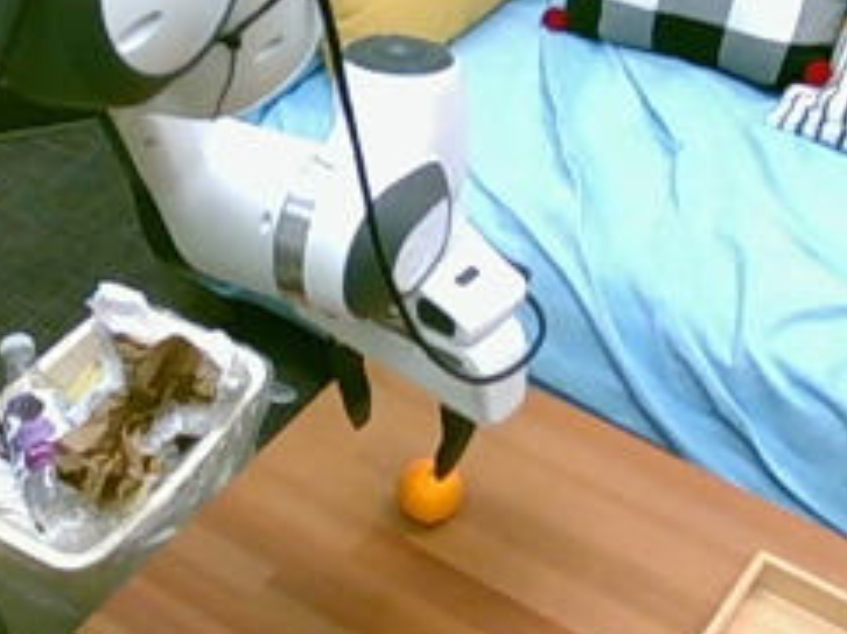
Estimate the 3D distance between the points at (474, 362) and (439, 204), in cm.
14.1
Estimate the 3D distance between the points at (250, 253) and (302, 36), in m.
0.24
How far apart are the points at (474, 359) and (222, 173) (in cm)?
21.7
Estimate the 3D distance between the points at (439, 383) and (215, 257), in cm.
21.9
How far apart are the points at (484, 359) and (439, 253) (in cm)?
10.3
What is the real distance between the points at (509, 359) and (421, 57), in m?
0.21
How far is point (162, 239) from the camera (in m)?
0.85
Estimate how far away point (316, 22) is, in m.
0.61
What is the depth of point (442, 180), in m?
0.85
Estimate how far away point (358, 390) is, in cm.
109.8
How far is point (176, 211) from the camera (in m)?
0.83
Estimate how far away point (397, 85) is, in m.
0.83
